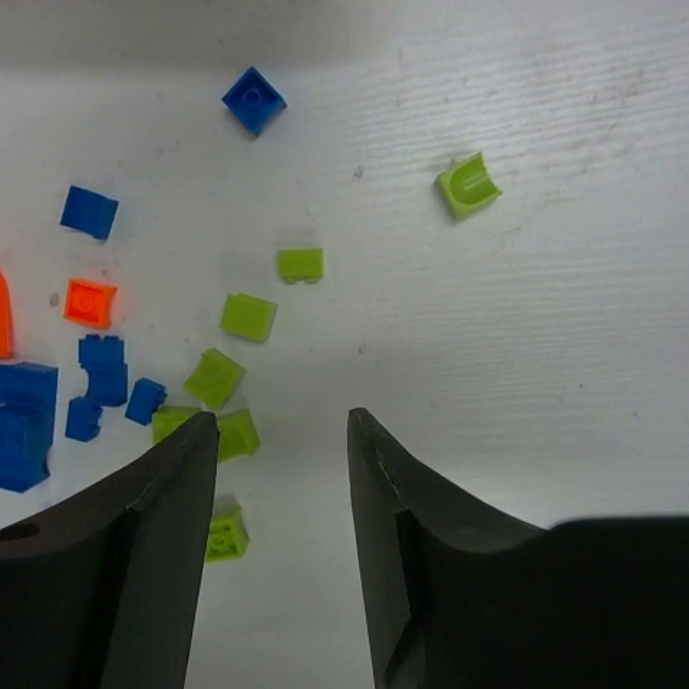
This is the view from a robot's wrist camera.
Identify which of the lime green brick near x=217, y=373 and the blue brick near x=251, y=99 is closer to the gripper's fingertips.
[A] the lime green brick
[B] the blue brick
Answer: [A] the lime green brick
Which direction, right or left, would a robot push the blue brick near x=251, y=99 to get it to the lime green lego near x=468, y=190?
[A] left
[B] right
Answer: [B] right
The lime green lego near x=468, y=190 is the goal: which vertical direction on screen gets the lime green brick near x=217, y=373 there?
[A] up
[B] down
Answer: [A] up
